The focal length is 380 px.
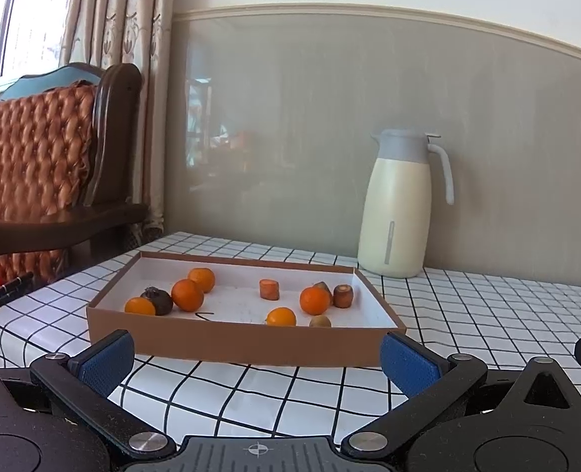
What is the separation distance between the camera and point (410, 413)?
0.232 feet

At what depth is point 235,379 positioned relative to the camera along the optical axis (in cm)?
33.3

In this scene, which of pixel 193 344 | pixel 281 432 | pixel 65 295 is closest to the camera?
pixel 281 432

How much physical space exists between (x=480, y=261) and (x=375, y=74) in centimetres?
47.4

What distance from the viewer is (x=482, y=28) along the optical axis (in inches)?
26.62

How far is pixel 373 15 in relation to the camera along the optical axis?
72.5 cm

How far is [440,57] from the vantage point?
714mm

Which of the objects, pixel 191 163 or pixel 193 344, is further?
pixel 191 163

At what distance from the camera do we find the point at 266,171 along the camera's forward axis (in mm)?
844

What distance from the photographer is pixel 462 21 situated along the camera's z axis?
683mm

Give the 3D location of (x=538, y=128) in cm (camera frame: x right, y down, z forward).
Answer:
(56.8, -24.3, 69.2)

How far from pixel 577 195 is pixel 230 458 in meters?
0.951

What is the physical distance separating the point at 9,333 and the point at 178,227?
60.1 cm

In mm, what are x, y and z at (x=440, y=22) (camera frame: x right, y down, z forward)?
(346, -474, 695)

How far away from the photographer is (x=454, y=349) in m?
0.422

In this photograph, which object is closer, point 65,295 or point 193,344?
point 193,344

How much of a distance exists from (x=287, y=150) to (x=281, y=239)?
20.2cm
